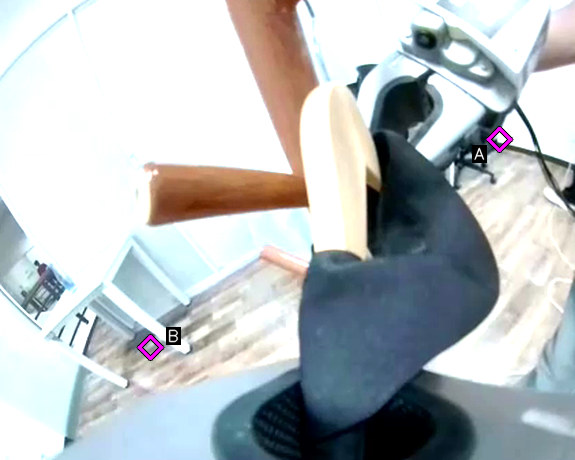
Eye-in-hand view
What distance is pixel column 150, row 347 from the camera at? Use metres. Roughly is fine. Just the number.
1.5
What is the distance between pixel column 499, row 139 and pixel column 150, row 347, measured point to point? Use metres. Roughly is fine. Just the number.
4.7
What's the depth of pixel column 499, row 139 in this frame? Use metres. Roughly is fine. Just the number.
1.9
